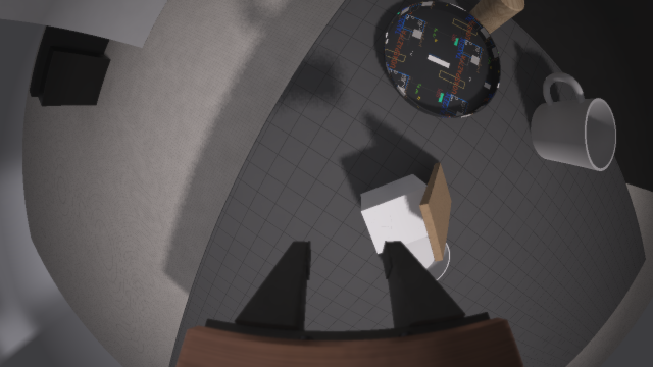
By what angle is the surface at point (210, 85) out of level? about 0°
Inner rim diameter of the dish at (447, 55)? about 135mm
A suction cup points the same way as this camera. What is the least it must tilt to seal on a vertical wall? about 76°
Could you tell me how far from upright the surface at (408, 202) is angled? about 90°
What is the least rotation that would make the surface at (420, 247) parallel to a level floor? about 0°
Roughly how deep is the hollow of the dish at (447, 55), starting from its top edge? about 18mm
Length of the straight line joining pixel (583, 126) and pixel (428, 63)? about 184mm
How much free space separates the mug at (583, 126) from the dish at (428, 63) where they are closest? about 64mm
